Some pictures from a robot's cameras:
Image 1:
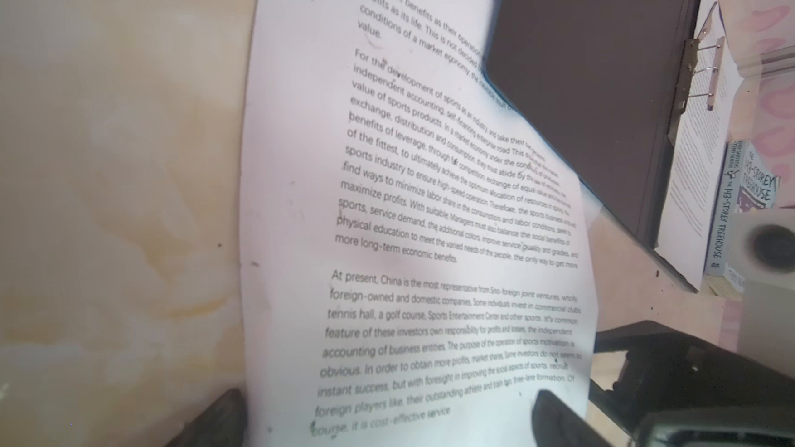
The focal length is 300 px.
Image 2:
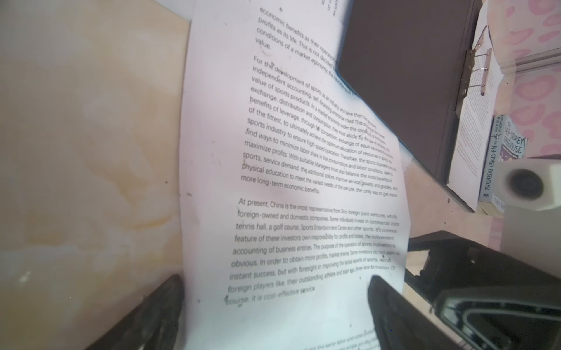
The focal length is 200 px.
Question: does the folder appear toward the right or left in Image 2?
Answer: right

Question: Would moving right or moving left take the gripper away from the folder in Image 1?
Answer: left

